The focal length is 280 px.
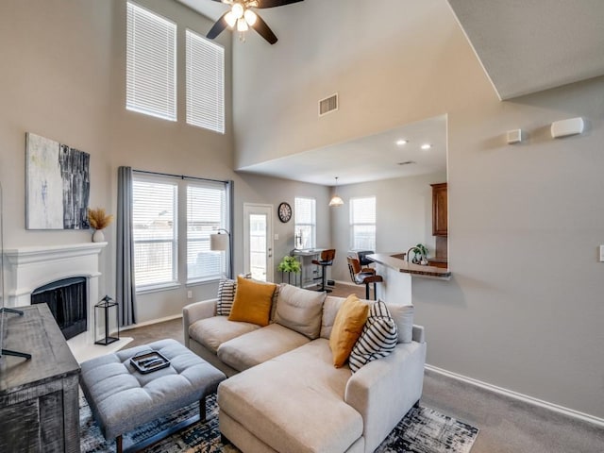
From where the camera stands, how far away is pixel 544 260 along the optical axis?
230cm

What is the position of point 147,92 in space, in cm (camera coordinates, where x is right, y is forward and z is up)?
(-244, 448, 211)

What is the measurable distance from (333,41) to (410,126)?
1.65 meters

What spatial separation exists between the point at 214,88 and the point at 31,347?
521 centimetres

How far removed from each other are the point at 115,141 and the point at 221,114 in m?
1.94

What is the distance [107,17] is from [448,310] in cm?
573

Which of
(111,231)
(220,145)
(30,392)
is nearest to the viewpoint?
(30,392)

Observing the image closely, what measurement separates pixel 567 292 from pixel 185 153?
203 inches

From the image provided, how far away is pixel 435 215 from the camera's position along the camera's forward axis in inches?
212

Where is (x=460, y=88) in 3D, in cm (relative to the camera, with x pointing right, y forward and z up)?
(148, 265, 129)

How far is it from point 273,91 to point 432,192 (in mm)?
3488

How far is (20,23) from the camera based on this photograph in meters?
2.84

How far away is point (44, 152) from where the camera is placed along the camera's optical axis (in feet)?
9.91

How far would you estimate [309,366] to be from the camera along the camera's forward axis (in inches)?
78.9

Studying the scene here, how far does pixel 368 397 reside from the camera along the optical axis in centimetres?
158

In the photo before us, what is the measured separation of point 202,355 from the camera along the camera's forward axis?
9.27 feet

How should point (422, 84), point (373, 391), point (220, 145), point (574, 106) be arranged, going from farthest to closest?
point (220, 145) → point (422, 84) → point (574, 106) → point (373, 391)

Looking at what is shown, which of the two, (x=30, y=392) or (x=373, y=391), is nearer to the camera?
(x=30, y=392)

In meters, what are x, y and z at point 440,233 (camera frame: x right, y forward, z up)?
(2.60, 5.33, -0.13)

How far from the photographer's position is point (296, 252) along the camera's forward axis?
254 inches

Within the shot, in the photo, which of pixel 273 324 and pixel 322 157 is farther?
pixel 322 157

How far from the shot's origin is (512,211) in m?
2.42

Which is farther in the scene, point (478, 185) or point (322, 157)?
point (322, 157)
